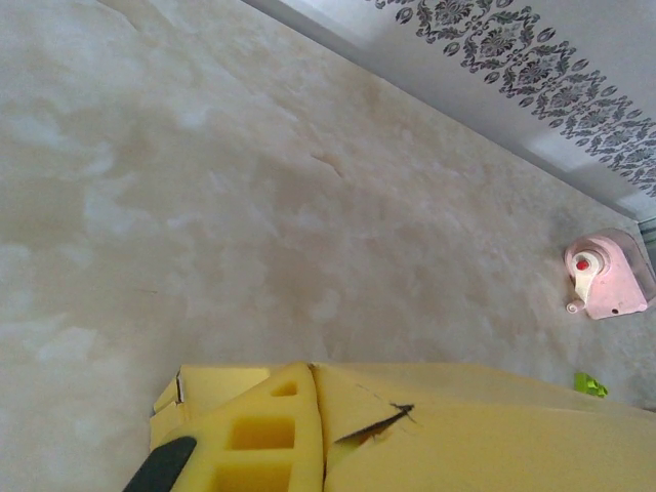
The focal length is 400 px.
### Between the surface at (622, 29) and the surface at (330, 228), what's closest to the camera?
The surface at (330, 228)

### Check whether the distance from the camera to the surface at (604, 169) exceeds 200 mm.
Yes

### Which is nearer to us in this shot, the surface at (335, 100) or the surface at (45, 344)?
The surface at (45, 344)

